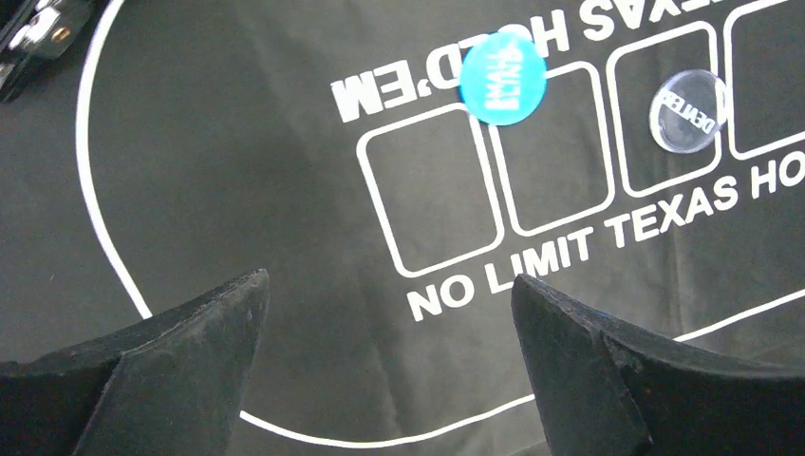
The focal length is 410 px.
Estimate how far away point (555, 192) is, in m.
0.26
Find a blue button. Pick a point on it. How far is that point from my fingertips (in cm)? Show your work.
Where the fingertips would meet: at (388, 280), depth ≈ 14.9 cm
Blue button: at (501, 78), depth ≈ 23.1 cm
Ahead = object depth - fingertip depth = 23.1 - 14.9 = 8.2 cm
Right of the fingertips ≈ 6.3 cm
Down from the fingertips ≈ -10.4 cm
Straight-line distance = sqrt(ahead^2 + right^2 + down^2) = sqrt(8.2^2 + 6.3^2 + (-10.4)^2) = 14.7 cm
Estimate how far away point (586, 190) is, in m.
0.26
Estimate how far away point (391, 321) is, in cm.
26.8
